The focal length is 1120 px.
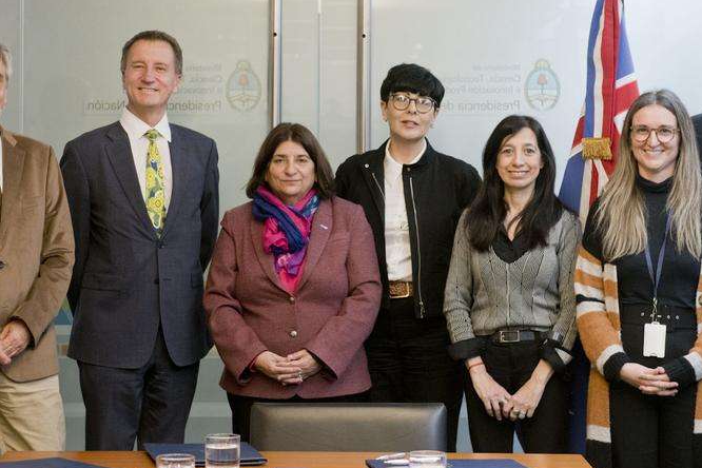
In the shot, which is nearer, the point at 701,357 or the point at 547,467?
the point at 547,467

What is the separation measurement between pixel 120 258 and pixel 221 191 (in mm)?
1220

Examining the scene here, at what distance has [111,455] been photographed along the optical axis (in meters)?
3.04

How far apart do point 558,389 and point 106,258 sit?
182 centimetres

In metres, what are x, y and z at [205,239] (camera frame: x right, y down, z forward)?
(-0.62, 0.02, 4.78)

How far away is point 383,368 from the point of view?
4.48 m

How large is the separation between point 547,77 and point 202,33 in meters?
1.74

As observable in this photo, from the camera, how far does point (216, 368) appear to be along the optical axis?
562 cm

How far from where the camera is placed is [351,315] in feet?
13.7

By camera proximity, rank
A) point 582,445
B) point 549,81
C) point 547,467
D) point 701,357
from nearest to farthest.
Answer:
point 547,467 < point 701,357 < point 582,445 < point 549,81

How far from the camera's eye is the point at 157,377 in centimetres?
450

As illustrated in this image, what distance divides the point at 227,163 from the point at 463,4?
4.69 feet

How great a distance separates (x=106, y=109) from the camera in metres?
5.54

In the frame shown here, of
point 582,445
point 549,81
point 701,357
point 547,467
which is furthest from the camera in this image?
point 549,81

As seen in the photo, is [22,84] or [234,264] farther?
[22,84]

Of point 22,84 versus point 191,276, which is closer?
point 191,276

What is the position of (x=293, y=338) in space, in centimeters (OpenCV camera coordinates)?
(-21, 39, 416)

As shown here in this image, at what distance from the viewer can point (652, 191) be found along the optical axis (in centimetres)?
407

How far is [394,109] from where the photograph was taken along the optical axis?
4.57 meters

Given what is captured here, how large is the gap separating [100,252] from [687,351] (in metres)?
2.26

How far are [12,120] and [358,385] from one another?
2.43 metres

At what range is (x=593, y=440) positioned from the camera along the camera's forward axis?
4.02 metres

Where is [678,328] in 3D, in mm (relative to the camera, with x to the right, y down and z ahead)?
(1159, 334, 3943)
